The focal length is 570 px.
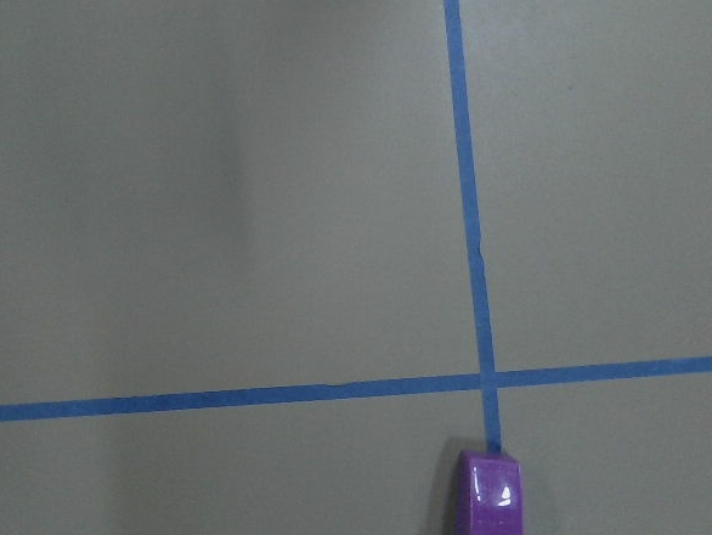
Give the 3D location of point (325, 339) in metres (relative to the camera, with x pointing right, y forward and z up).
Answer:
(-0.020, 0.358, -0.046)

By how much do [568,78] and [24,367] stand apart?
39.7 cm

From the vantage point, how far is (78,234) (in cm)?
35.5

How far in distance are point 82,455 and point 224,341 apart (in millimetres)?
111

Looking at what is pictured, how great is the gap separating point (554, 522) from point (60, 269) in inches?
13.79

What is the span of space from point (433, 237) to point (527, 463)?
156 mm

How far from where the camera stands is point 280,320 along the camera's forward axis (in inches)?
14.07

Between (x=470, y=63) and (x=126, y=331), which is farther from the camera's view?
(x=470, y=63)

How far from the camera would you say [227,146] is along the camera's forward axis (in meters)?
0.36

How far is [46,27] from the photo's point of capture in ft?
1.20

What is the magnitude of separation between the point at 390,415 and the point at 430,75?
0.22 meters

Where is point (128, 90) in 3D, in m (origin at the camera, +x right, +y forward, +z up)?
(-0.147, 0.364, 0.114)

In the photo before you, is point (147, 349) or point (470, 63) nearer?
point (147, 349)

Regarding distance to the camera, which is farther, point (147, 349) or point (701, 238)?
point (701, 238)

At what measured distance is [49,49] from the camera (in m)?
0.36

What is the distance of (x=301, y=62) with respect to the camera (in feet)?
1.22

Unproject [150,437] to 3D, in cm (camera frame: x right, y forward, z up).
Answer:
(-12.8, 34.7, -10.5)

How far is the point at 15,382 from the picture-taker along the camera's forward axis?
345mm

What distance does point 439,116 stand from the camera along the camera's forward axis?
0.37 metres

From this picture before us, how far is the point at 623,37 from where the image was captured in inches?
15.20

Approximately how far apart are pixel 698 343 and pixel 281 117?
1.013 feet
